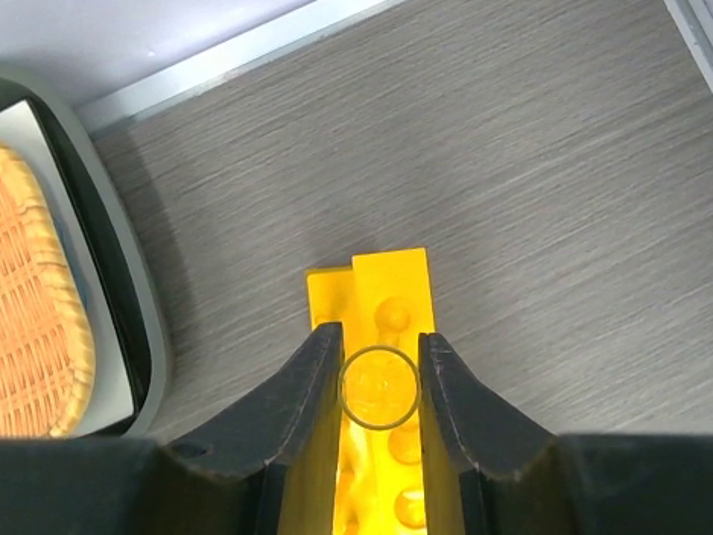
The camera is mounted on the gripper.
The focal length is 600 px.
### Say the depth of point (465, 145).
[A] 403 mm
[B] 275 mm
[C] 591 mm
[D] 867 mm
A

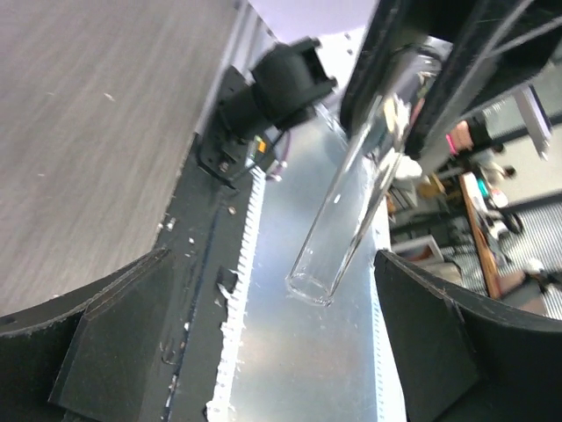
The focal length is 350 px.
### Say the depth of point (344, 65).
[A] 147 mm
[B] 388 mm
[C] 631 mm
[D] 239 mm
B

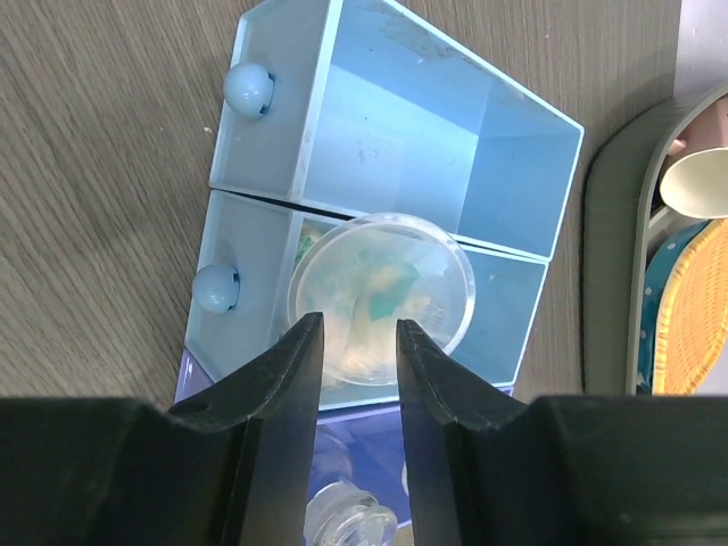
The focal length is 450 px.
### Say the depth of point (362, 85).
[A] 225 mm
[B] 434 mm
A

